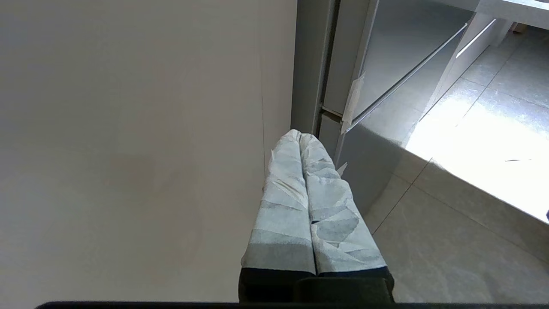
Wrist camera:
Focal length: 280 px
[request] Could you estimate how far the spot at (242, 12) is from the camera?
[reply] Approx. 231 millimetres
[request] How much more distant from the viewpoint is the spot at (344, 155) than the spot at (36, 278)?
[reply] Approx. 306 millimetres
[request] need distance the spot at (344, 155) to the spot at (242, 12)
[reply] Approx. 355 millimetres
